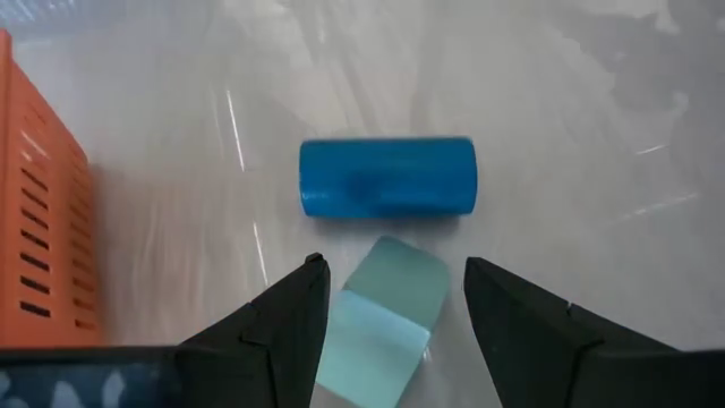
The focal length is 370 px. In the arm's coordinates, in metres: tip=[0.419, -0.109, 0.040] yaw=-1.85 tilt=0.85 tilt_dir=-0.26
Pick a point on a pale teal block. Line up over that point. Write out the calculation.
Pale teal block: at (380, 312)
Where the gripper would land: (397, 283)
Gap right in the picture ≈ -0.006 m
Gap up in the picture ≈ -0.009 m
Picture right, in the arm's axes = (cos(yaw), sin(yaw)) = (cos(-1.85), sin(-1.85)) = (-0.276, -0.961)
Picture up, in the arm's axes = (-sin(yaw), cos(yaw)) = (0.961, -0.276)
Move = gap right × picture right + gap up × picture up = -0.006 × (-0.276, -0.961) + (-0.009) × (0.961, -0.276) = (-0.007, 0.008) m
Target = tip + move = (0.419, -0.109) + (-0.007, 0.008) = (0.412, -0.101) m
Length of the move = √((-0.007)² + 0.008²) = 0.011 m
Already lined up (within 0.02 m)? 0.011 < 0.02, so yes
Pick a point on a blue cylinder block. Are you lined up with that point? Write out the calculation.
Blue cylinder block: at (386, 179)
Where the gripper would land: (397, 283)
Gap right in the picture ≈ -0.002 m
Gap up in the picture ≈ 0.037 m
Picture right, in the arm's axes = (cos(yaw), sin(yaw)) = (cos(-1.85), sin(-1.85)) = (-0.276, -0.961)
Picture up, in the arm's axes = (-sin(yaw), cos(yaw)) = (0.961, -0.276)
Move = gap right × picture right + gap up × picture up = -0.002 × (-0.276, -0.961) + 0.037 × (0.961, -0.276) = (0.036, -0.008) m
Target = tip + move = (0.419, -0.109) + (0.036, -0.008) = (0.455, -0.117) m
Length of the move = √(0.036² + (-0.008)²) = 0.037 m
Lined up (within 0.02 m)? 0.037 ≥ 0.02, so no
